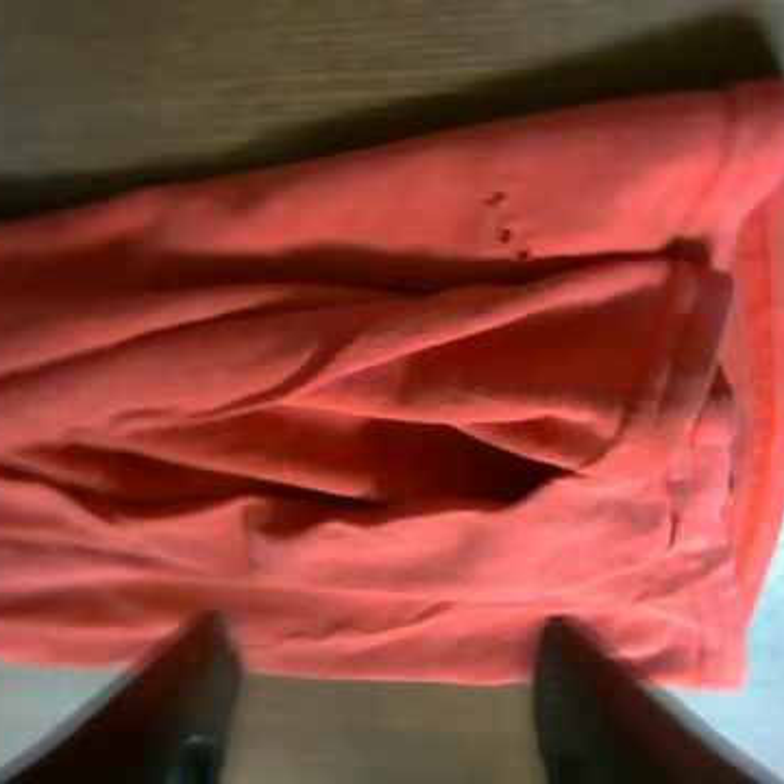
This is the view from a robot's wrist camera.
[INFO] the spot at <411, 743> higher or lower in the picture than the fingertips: lower
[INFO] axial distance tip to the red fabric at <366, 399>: 8.3 centimetres
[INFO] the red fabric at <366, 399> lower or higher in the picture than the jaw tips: higher
